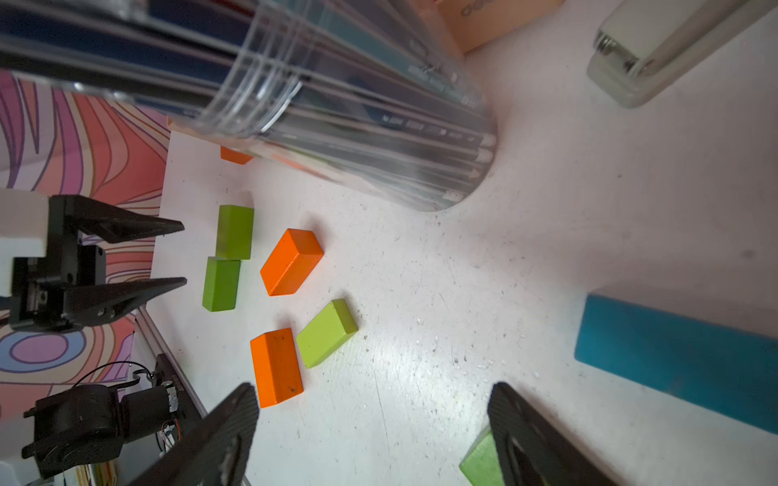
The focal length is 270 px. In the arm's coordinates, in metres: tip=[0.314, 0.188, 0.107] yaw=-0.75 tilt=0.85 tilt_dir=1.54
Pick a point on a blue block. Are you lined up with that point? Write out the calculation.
Blue block: pixel (620, 339)
Spot straight below the gripper: (468, 346)
Gap right in the picture: about 0.072 m
Gap up in the picture: about 0.015 m
Picture right, in the arm's axes = (cos(yaw), sin(yaw)) = (cos(-0.75), sin(-0.75)) = (0.732, -0.682)
Picture up, in the arm's axes = (-sin(yaw), cos(yaw)) = (0.682, 0.732)
Move = gap right * picture right + gap up * picture up = 0.072 * (0.732, -0.682) + 0.015 * (0.682, 0.732) = (0.063, -0.038) m
Target = tip + move = (0.314, 0.188) + (0.063, -0.038) = (0.377, 0.150) m
Distance to move = sqrt(0.063^2 + (-0.038)^2) = 0.074 m
Lined up (within 0.02 m)? 0.074 >= 0.02, so no
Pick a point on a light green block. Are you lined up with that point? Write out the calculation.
Light green block: pixel (328, 331)
Spot straight below the gripper: (468, 346)
Gap right in the picture: about -0.114 m
Gap up in the picture: about -0.001 m
Picture right, in the arm's axes = (cos(yaw), sin(yaw)) = (cos(-0.75), sin(-0.75)) = (0.732, -0.682)
Picture up, in the arm's axes = (-sin(yaw), cos(yaw)) = (0.682, 0.732)
Move = gap right * picture right + gap up * picture up = -0.114 * (0.732, -0.682) + (-0.001) * (0.682, 0.732) = (-0.084, 0.077) m
Target = tip + move = (0.314, 0.188) + (-0.084, 0.077) = (0.230, 0.265) m
Distance to move = sqrt((-0.084)^2 + 0.077^2) = 0.114 m
Lined up (within 0.02 m)? 0.114 >= 0.02, so no
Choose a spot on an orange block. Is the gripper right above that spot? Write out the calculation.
Orange block: pixel (298, 252)
Spot straight below the gripper: (468, 346)
Gap right in the picture: about -0.137 m
Gap up in the picture: about 0.061 m
Picture right, in the arm's axes = (cos(yaw), sin(yaw)) = (cos(-0.75), sin(-0.75)) = (0.732, -0.682)
Picture up, in the arm's axes = (-sin(yaw), cos(yaw)) = (0.682, 0.732)
Move = gap right * picture right + gap up * picture up = -0.137 * (0.732, -0.682) + 0.061 * (0.682, 0.732) = (-0.059, 0.138) m
Target = tip + move = (0.314, 0.188) + (-0.059, 0.138) = (0.255, 0.326) m
Distance to move = sqrt((-0.059)^2 + 0.138^2) = 0.150 m
Lined up (within 0.02 m)? 0.150 >= 0.02, so no
